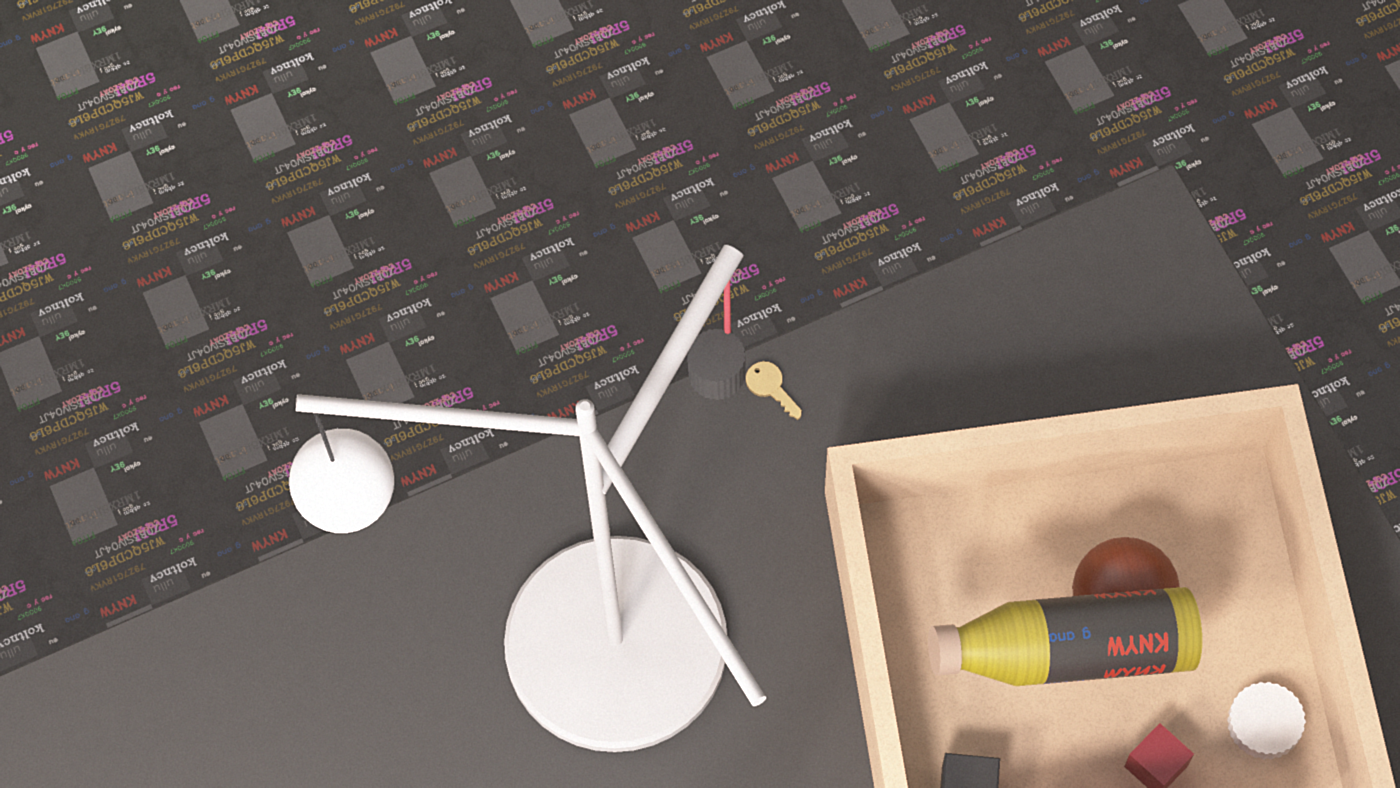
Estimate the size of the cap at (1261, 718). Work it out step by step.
Actual span ~ 4.6 cm
Edge pixels: (1231, 705), (1301, 735)
Span in pixels = sqrt((1301 - 1231)**2 + (735 - 705)**2) = 76 px
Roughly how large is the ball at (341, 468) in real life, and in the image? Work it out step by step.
Actual span ~ 5.6 cm
Edge pixels: (341, 429), (341, 532)
Span in pixels = 532 - 429 = 103 px
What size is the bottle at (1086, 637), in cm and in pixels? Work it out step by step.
Actual span ~ 16.5 cm
Edge pixels: (929, 651), (1201, 627)
Span in pixels = sqrt((1201 - 929)**2 + (651 - 627)**2) = 273 px
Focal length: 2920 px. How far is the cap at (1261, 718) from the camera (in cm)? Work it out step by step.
Depth = focal length * actual span / span in pixels = 2920 * 4.6 / 76 = 176.7 cm
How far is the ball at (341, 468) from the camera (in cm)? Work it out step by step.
Depth = focal length * actual span / span in pixels = 2920 * 5.6 / 103 = 158.8 cm
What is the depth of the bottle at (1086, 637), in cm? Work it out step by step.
Depth = focal length * actual span / span in pixels = 2920 * 16.5 / 273 = 176.5 cm
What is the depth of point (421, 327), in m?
2.883
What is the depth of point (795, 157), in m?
2.951
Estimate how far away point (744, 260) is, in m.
2.906
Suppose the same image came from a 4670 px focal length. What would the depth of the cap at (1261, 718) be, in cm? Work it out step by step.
Depth = focal length * actual span / span in pixels = 4670 * 4.6 / 76 = 282.7 cm
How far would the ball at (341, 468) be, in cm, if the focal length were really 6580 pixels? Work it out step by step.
Depth = focal length * actual span / span in pixels = 6580 * 5.6 / 103 = 357.7 cm
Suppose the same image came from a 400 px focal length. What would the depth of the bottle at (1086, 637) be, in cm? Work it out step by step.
Depth = focal length * actual span / span in pixels = 400 * 16.5 / 273 = 24.2 cm
